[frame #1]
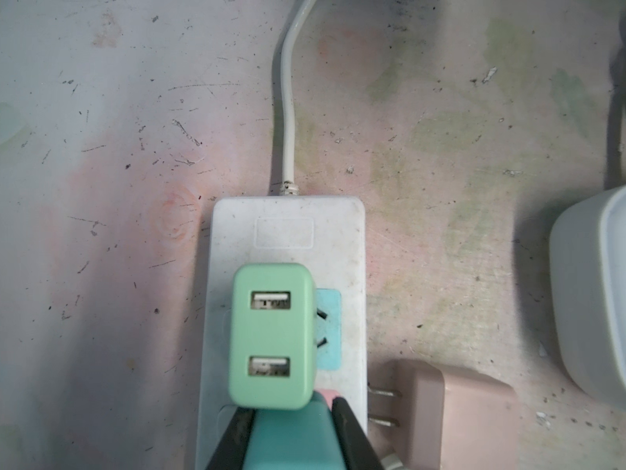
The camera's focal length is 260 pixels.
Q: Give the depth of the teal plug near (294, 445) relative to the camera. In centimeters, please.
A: 6.3 centimetres
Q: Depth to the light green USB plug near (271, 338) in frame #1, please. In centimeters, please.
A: 7.6 centimetres
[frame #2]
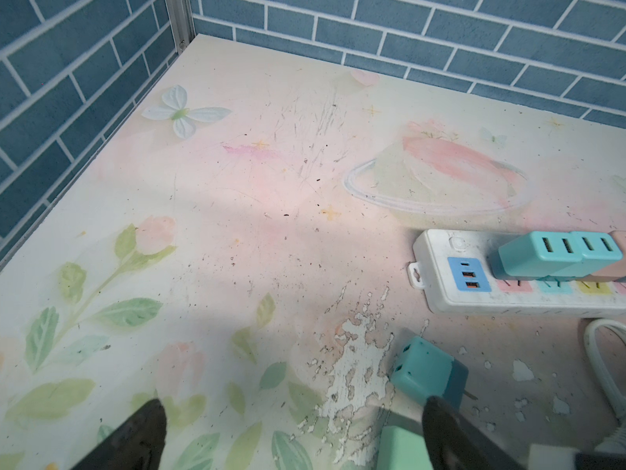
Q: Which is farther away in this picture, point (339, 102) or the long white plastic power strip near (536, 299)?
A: point (339, 102)
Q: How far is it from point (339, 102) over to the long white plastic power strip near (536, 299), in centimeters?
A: 36.5 centimetres
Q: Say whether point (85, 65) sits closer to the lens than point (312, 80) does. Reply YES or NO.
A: YES
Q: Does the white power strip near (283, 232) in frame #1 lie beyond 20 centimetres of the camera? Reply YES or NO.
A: NO
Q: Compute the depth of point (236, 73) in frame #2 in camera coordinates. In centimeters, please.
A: 46.0 centimetres
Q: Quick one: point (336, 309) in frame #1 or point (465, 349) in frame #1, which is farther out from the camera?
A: point (465, 349) in frame #1
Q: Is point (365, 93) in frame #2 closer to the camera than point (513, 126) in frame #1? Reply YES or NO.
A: NO
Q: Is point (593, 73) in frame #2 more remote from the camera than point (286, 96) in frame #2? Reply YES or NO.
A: YES
